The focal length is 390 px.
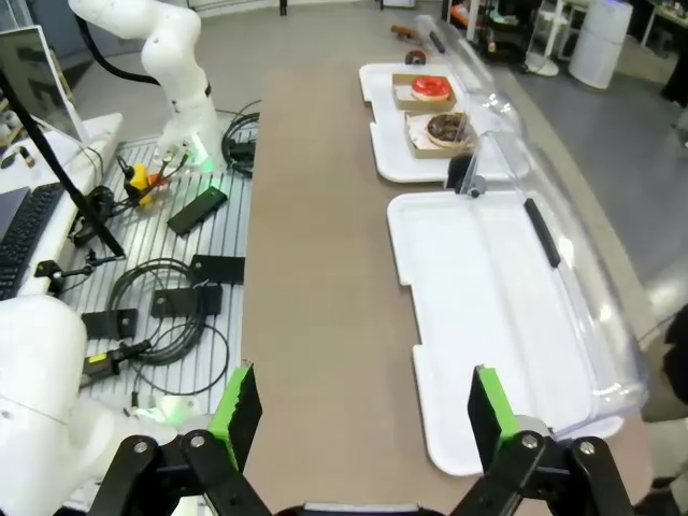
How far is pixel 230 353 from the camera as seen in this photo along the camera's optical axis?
27.28 inches

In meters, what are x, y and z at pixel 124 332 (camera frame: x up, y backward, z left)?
(-0.135, -0.698, 0.459)

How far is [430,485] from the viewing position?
0.432 metres

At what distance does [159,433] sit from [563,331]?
0.645 metres

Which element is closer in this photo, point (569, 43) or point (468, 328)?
point (468, 328)

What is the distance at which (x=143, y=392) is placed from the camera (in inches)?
25.18

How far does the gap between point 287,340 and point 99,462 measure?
310 mm

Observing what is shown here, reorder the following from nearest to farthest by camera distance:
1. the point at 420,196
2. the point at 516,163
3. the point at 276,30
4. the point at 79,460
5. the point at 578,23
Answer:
the point at 79,460 → the point at 516,163 → the point at 420,196 → the point at 578,23 → the point at 276,30

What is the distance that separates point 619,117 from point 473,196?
9.513 feet

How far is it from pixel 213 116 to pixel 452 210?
66.3cm

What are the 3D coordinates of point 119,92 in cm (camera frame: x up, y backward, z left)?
(147.1, -267.8, 194.2)

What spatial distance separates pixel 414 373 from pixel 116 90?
345.2 centimetres

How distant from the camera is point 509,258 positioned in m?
0.617

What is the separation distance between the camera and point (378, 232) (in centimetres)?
65.5

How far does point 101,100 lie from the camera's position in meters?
2.632

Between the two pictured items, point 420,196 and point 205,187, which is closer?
point 420,196

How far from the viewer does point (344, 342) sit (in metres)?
0.545

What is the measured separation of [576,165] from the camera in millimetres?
2105

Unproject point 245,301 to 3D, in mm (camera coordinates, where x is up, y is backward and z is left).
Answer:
(-54, -584, 159)

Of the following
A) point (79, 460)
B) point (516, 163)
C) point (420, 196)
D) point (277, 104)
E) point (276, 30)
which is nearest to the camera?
point (79, 460)

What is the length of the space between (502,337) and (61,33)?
196.81 inches

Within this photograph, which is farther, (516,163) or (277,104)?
(277,104)

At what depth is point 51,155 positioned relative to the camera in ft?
1.563
